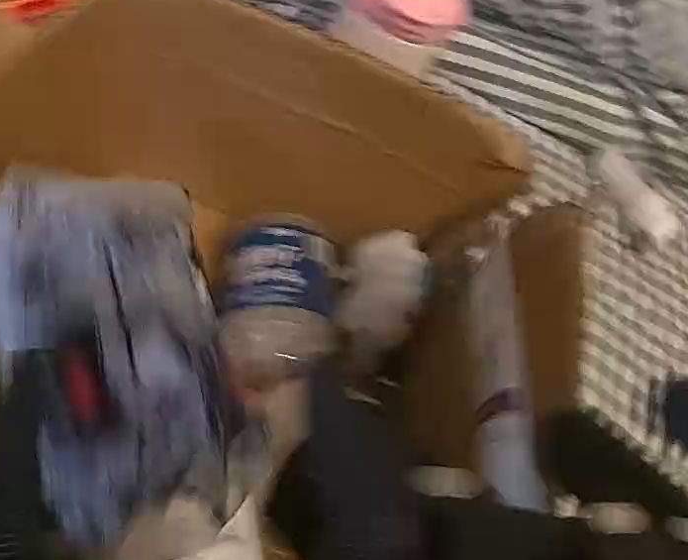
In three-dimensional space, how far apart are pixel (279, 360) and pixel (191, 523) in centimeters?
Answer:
9.3 cm.
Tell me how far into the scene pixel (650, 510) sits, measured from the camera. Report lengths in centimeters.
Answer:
10.9 cm.
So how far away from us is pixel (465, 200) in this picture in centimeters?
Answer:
31.4 cm.
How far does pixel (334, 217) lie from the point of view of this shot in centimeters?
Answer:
35.2 cm.
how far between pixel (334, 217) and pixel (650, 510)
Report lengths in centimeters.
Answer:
26.7 cm.
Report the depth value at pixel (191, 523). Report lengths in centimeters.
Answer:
21.4 cm.
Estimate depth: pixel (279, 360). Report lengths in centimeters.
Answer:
28.4 cm.
